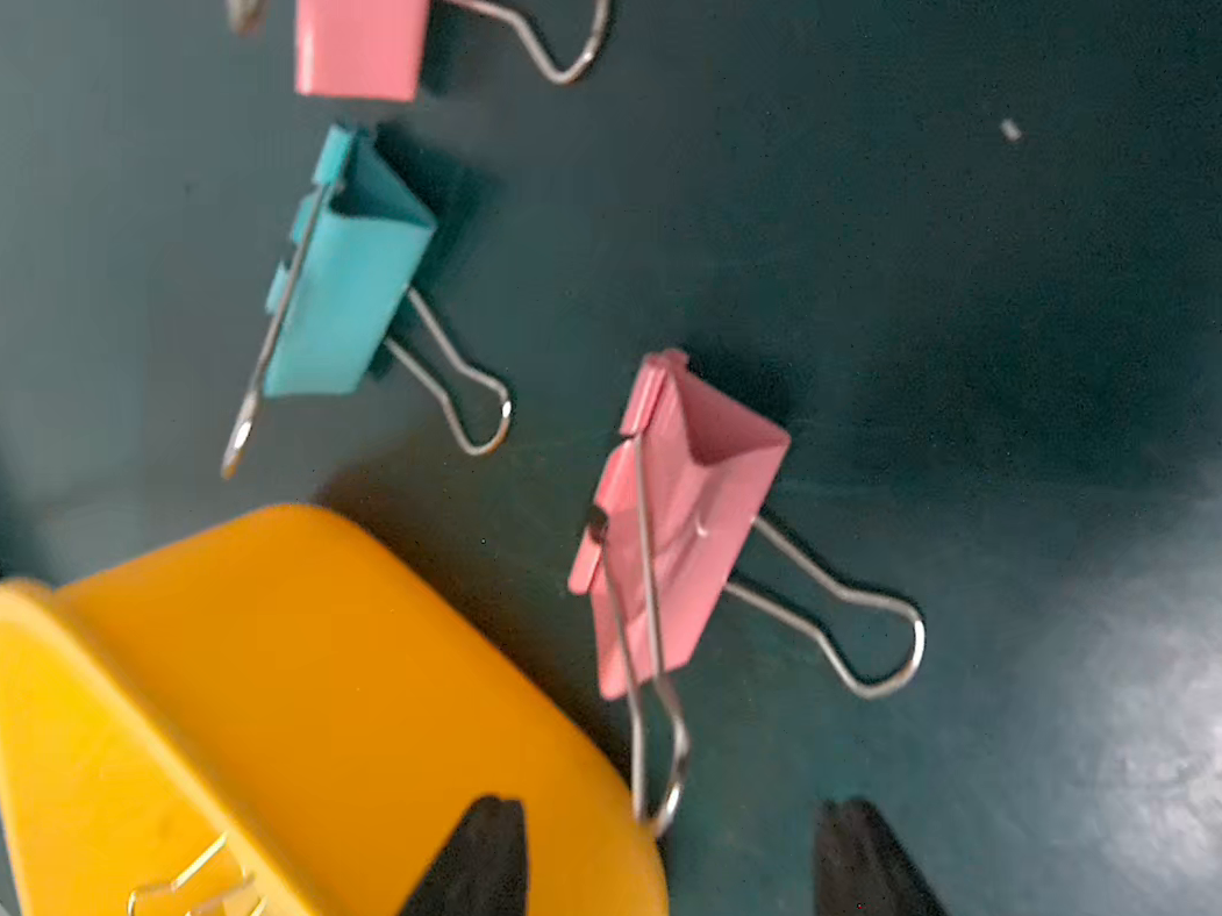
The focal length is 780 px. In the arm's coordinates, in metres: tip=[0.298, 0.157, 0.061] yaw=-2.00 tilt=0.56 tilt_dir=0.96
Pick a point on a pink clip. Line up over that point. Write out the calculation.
Pink clip: pixel (673, 516)
Spot straight below the gripper: (655, 849)
Gap right in the image ≈ -0.018 m (as if seen from straight overhead; perspective puts the point's pixel right of the landing spot)
Gap up in the image ≈ 0.022 m
Image right, in the arm's axes = (cos(yaw), sin(yaw)) = (cos(-2.00), sin(-2.00)) = (-0.416, -0.909)
Image up, in the arm's axes = (-sin(yaw), cos(yaw)) = (0.909, -0.416)
Move = gap right · image right + gap up · image up = -0.018 · (-0.416, -0.909) + 0.022 · (0.909, -0.416) = (0.027, 0.007) m
New position = tip + move = (0.298, 0.157) + (0.027, 0.007) = (0.325, 0.164) m
Distance to move = √(0.027² + 0.007²) = 0.028 m
Lined up to begin with (within 0.02 m)? 0.028 ≥ 0.02, so no
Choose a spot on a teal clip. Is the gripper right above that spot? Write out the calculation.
Teal clip: pixel (348, 288)
Spot straight below the gripper: (655, 849)
Gap right in the image ≈ -0.091 m
Gap up in the image ≈ 0.046 m
Image right, in the arm's axes = (cos(yaw), sin(yaw)) = (cos(-2.00), sin(-2.00)) = (-0.416, -0.909)
Image up, in the arm's axes = (-sin(yaw), cos(yaw)) = (0.909, -0.416)
Move = gap right · image right + gap up · image up = -0.091 · (-0.416, -0.909) + 0.046 · (0.909, -0.416) = (0.080, 0.064) m
New position = tip + move = (0.298, 0.157) + (0.080, 0.064) = (0.378, 0.221) m
Distance to move = √(0.080² + 0.064²) = 0.102 m
Lined up (within 0.02 m)? 0.102 ≥ 0.02, so no
